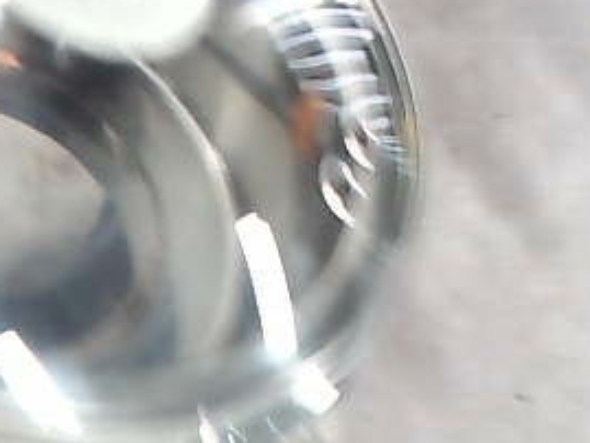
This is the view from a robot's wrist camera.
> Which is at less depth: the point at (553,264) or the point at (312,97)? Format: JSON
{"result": "point at (312,97)"}
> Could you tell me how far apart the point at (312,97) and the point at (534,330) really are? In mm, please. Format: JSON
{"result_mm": 236}
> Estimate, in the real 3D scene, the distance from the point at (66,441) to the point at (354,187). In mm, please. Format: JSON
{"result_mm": 132}
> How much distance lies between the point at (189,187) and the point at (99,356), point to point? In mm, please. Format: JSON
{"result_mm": 70}
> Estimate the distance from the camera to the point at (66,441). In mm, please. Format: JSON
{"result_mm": 224}
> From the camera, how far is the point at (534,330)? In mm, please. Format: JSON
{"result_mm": 520}
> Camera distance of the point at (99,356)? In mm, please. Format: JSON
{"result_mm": 347}
